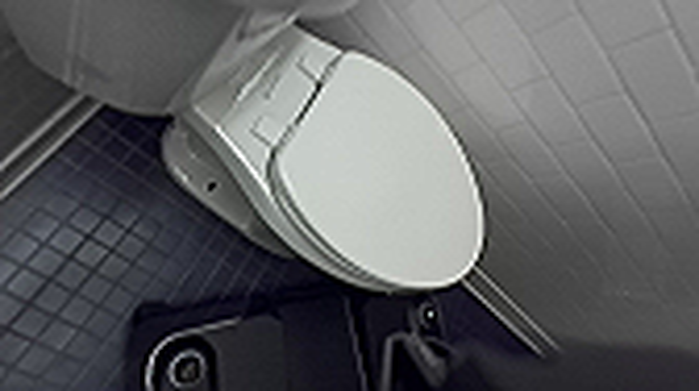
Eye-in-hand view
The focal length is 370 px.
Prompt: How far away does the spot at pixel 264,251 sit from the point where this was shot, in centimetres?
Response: ~96.8 cm.

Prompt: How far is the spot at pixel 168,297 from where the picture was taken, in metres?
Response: ~0.833 m.

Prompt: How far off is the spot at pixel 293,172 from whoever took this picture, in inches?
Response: ~21.8 in.

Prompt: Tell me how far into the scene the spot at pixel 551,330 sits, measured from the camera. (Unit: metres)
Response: ~1.442 m.

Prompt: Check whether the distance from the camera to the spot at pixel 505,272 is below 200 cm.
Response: Yes.

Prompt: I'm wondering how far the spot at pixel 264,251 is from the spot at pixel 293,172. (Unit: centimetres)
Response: ~46.7 cm.

